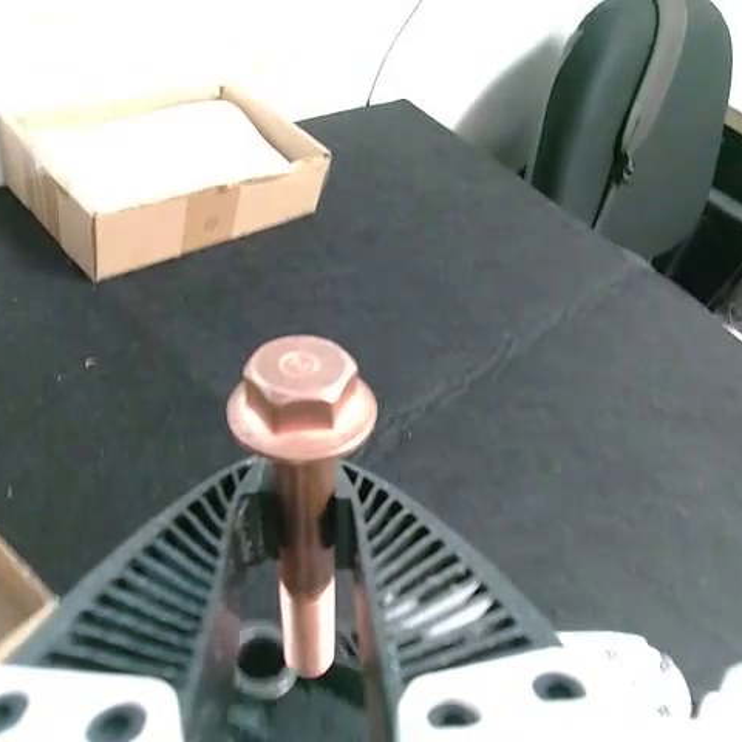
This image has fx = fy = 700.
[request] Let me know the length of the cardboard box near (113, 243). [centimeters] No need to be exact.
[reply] 24 centimeters
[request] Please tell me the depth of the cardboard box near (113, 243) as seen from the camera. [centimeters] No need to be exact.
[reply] 48 centimeters
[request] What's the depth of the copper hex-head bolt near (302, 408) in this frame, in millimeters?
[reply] 102 millimeters
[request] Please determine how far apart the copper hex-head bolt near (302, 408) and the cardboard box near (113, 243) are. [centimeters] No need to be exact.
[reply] 42 centimeters
